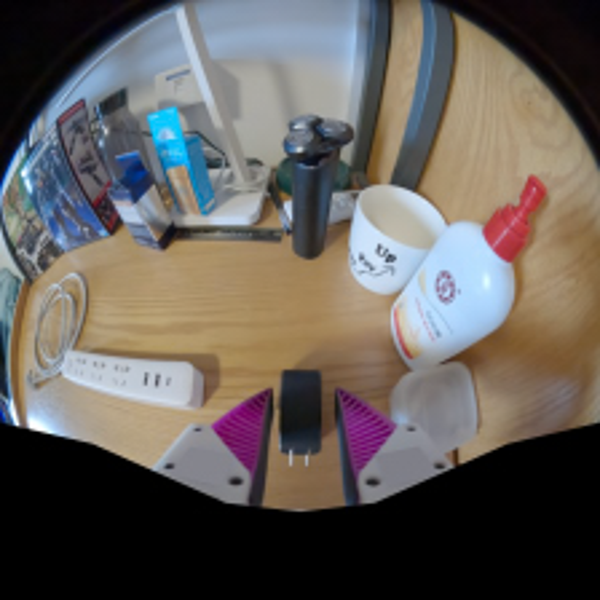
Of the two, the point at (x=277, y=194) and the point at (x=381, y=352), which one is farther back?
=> Probably the point at (x=277, y=194).
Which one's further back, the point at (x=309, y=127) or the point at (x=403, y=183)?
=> The point at (x=403, y=183).
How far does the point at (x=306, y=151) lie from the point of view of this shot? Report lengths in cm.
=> Looks like 15.4 cm.
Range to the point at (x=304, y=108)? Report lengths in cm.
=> 31.5 cm or so.
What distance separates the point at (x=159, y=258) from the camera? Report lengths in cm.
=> It's roughly 28.2 cm from the lens.
